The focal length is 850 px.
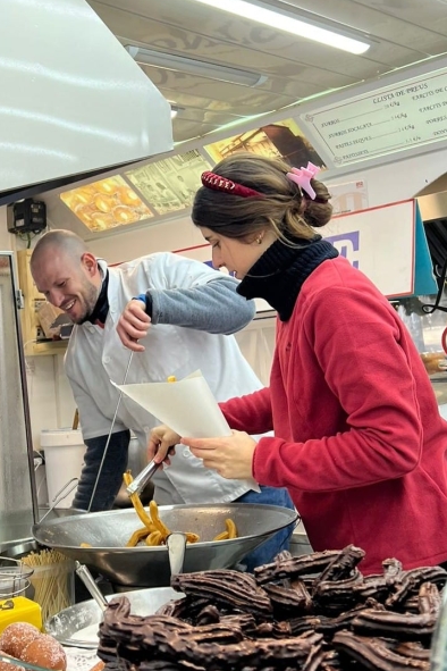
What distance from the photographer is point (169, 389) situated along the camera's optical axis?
1.55m

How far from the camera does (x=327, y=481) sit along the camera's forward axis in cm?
143

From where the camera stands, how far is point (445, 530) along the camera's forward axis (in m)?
1.57

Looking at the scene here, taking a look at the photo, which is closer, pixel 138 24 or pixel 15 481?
pixel 15 481

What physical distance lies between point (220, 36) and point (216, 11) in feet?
0.71

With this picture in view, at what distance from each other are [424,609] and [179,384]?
887mm

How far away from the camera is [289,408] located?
64.5 inches

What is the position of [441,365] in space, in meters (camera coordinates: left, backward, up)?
(-0.83, -3.27, -0.11)

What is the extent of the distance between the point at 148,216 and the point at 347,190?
148 centimetres

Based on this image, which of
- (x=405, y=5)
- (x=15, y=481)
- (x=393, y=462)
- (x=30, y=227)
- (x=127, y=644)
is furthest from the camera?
(x=30, y=227)

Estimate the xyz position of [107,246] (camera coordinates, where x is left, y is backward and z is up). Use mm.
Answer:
(793, -5795, 603)

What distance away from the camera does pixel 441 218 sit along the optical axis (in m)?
3.94

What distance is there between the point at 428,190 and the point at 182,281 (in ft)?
5.87

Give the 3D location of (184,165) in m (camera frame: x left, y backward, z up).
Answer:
(0.23, -4.93, 0.99)

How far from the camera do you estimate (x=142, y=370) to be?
8.34ft

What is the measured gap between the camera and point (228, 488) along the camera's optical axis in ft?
8.18

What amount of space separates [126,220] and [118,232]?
0.56 ft

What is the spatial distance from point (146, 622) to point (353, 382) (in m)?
0.84

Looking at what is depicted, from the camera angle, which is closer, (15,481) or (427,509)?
(427,509)

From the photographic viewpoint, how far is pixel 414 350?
5.37ft

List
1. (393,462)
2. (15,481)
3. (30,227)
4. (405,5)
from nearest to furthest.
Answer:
1. (393,462)
2. (15,481)
3. (405,5)
4. (30,227)

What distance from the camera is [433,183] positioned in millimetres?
3991

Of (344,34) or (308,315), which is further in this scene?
(344,34)
